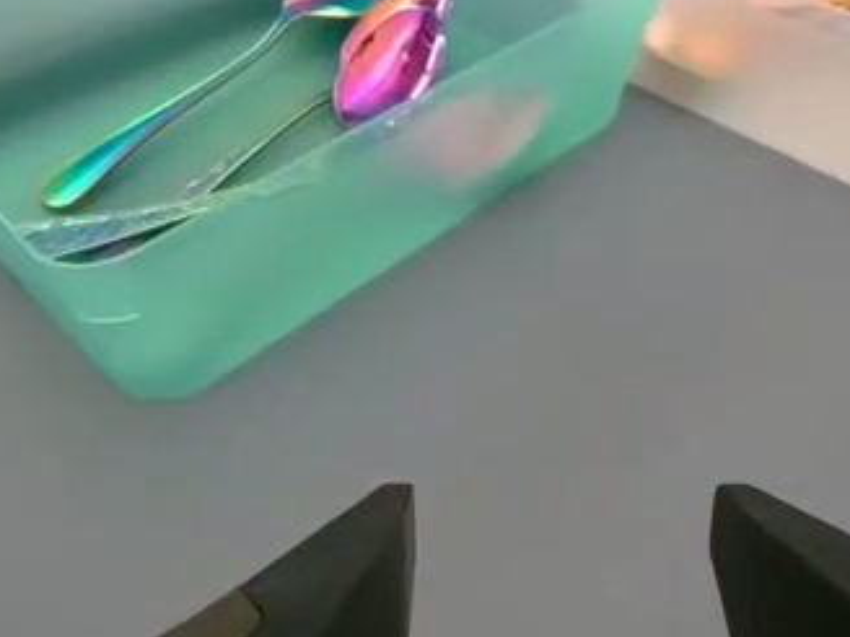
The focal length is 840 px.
Lateral offset, tool tip to the iridescent purple-headed spoon seen at (330, 1)? Answer: Left 82 mm
how far forward must the claw go to be level with the iridescent purple-headed spoon seen at (330, 1) Answer: Around 322 mm
If I wanted my jaws lined up with the thin greenish handle seen at (89, 169), how far would I slide sideways? Answer: Left 162 mm
how far till the fingertips are even with the thin greenish handle seen at (89, 169) Answer: Around 229 mm
From the hand camera, give the thin greenish handle seen at (89, 169)'s vertical offset from the gripper centerline. Answer: Up 19 mm
What's the image-vertical offset of the iridescent purple-headed spoon seen at (330, 1) from the gripper's line in the wrist camera? Answer: Up 84 mm
